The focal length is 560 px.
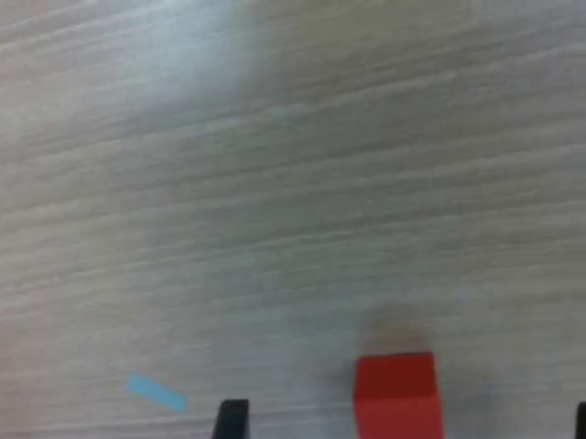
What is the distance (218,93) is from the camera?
0.175 metres

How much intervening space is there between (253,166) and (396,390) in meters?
0.082

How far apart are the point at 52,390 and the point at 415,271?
0.145m

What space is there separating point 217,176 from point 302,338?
2.49 inches

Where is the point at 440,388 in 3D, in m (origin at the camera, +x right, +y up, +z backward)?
(0.050, -0.056, -0.190)

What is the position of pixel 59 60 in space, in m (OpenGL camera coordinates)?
(-0.074, 0.051, -0.181)

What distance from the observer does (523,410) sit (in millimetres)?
187

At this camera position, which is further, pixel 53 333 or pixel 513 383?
pixel 53 333

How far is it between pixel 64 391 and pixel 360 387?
0.117m

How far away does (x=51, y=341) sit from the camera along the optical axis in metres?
0.211

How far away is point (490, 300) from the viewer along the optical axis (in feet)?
0.588

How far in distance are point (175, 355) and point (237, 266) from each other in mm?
43

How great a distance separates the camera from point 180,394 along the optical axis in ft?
0.682

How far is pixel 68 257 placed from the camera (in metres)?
0.200

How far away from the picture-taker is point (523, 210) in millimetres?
170

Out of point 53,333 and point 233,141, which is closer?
point 233,141

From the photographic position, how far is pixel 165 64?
0.575 feet

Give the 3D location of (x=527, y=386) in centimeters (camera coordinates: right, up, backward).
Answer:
(7.7, -5.4, -18.5)

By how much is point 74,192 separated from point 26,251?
3.1 cm

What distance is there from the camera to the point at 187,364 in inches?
8.03
